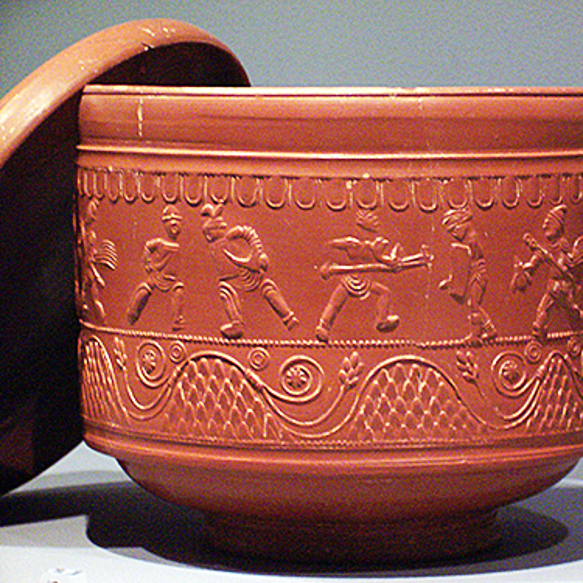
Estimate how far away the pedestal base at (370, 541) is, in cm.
111.9
